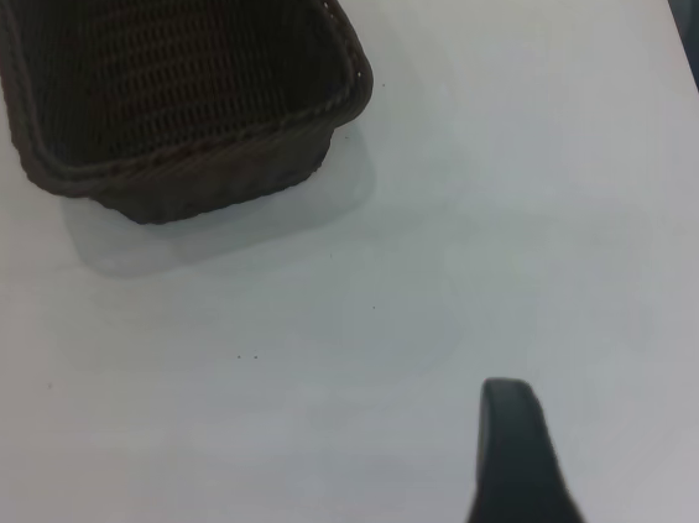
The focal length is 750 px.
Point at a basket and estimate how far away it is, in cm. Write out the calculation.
Pixel: (351, 73)
Edge pixels: (1, 83), (373, 83)
Span in pixels = 373 − 1 = 372 px
Actual span ≈ 19.7 cm
Distance = focal length × actual span ÷ span in pixels = 750 × 19.7 ÷ 372 = 39.7 cm
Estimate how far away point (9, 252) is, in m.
0.484
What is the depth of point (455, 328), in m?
0.472
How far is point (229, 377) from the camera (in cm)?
44.8
